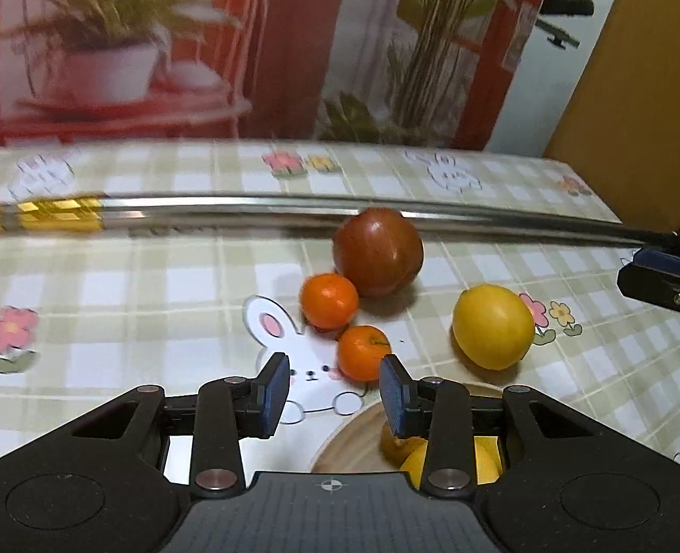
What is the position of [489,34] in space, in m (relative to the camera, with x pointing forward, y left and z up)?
(0.568, -0.269, 0.427)

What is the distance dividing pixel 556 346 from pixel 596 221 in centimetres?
22.5

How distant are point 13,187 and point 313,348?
13.08 inches

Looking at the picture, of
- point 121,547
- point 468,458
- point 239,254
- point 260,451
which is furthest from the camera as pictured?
point 239,254

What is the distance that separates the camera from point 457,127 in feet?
2.296

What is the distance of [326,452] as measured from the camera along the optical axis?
0.591 feet

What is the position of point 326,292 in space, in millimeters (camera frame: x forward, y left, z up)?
(247, 8, -10)

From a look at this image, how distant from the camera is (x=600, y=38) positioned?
1.501 ft

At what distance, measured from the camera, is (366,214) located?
26.4 centimetres

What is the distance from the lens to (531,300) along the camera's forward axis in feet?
1.082

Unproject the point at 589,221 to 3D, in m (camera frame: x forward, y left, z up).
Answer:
(0.413, -0.308, 0.066)

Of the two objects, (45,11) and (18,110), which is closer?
(45,11)

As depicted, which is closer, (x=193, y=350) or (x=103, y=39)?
(x=193, y=350)

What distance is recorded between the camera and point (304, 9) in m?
0.463

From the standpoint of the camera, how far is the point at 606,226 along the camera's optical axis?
42.4 cm

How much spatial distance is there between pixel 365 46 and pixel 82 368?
1.869 ft

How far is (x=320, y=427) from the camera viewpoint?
21.6 centimetres

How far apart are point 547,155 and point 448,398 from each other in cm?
68.9

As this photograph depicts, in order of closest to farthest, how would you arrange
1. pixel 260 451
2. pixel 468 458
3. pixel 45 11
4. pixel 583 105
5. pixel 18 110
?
pixel 468 458
pixel 260 451
pixel 45 11
pixel 18 110
pixel 583 105

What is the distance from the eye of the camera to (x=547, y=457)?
6.1 centimetres

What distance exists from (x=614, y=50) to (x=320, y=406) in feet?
2.218

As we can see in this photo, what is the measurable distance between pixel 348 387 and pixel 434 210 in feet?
0.599

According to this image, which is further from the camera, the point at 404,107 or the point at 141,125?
the point at 404,107
